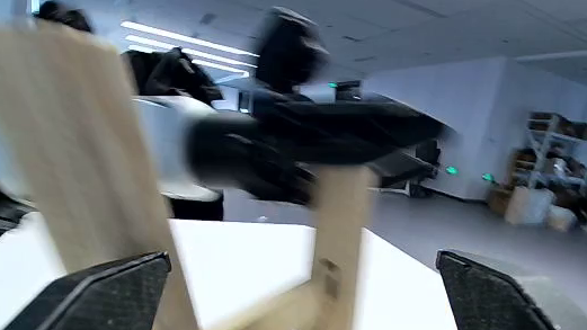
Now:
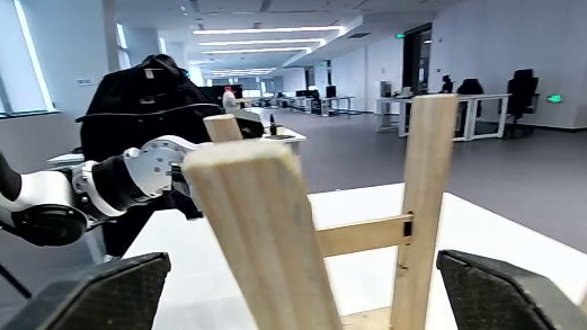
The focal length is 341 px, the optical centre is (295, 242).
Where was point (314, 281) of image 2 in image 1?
moved
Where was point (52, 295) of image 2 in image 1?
on the gripper
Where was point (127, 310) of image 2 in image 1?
on the gripper
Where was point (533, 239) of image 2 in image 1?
hidden
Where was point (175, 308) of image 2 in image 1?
out of view
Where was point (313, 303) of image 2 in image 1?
moved
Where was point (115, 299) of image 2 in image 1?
on the gripper
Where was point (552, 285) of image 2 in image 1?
on the gripper
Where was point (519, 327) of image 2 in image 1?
on the gripper
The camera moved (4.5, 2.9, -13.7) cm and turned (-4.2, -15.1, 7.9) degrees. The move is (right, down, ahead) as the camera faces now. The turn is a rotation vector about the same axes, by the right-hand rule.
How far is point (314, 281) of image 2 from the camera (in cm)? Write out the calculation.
Same point in image 1: it moved, so can't triangulate
Depth ≈ 9.7 cm
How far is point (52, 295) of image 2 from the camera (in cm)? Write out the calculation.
Same point in image 1: it moves with the camera, so can't triangulate
Depth ≈ 6.5 cm
